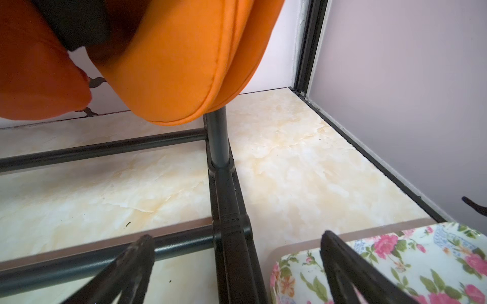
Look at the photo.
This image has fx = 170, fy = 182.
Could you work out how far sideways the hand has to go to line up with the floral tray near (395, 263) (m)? Right: 0.148 metres.
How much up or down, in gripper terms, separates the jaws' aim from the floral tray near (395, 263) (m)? Down: 0.080 metres.
